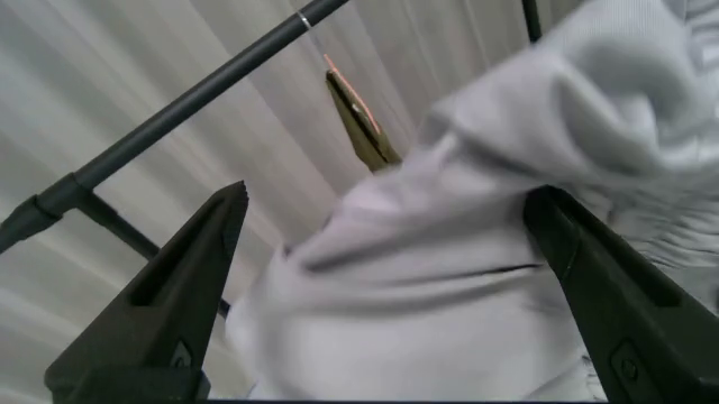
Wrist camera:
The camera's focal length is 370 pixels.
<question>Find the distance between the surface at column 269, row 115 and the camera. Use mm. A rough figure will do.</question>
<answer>1095 millimetres.</answer>
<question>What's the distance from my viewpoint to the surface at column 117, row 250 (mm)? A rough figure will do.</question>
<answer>1033 millimetres.</answer>
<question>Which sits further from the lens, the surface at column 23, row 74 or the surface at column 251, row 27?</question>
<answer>The surface at column 251, row 27.</answer>
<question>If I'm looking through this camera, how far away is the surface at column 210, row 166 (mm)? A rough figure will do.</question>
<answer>1069 millimetres.</answer>
